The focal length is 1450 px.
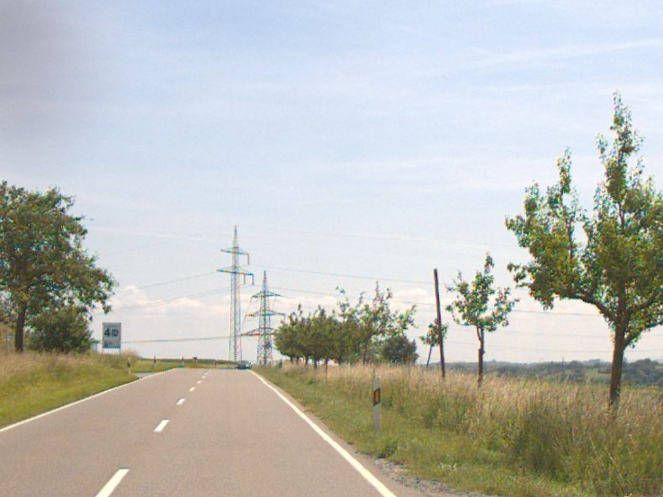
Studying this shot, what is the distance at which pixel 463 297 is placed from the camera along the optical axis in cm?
3192

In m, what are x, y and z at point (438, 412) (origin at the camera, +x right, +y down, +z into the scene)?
(2.18, 3.19, 29.72)

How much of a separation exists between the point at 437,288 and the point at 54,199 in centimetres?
2859

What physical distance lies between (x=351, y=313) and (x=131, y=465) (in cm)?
4357

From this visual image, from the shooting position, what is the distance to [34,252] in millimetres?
58829

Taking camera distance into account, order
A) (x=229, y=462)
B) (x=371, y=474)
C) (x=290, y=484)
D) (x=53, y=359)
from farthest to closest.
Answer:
(x=53, y=359)
(x=229, y=462)
(x=371, y=474)
(x=290, y=484)

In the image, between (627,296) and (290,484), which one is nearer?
(290,484)

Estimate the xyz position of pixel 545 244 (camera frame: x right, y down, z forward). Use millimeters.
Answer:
(3113, -57, 21392)

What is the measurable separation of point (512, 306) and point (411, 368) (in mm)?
4702

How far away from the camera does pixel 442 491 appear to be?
16.6 m

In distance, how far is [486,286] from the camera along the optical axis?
31803mm

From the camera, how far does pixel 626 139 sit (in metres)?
21.5

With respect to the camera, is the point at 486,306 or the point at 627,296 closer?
the point at 627,296

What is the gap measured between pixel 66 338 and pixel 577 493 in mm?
57497

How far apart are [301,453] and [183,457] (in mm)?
1907

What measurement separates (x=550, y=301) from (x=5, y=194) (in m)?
44.5

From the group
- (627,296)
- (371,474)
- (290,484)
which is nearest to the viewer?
(290,484)

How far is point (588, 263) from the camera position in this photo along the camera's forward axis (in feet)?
67.2

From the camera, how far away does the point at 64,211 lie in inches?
2407

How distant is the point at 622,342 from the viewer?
835 inches

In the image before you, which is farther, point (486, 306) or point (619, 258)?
point (486, 306)

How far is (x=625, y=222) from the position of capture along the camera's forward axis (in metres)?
21.4

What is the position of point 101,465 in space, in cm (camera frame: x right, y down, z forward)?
(-298, 269, 1860)
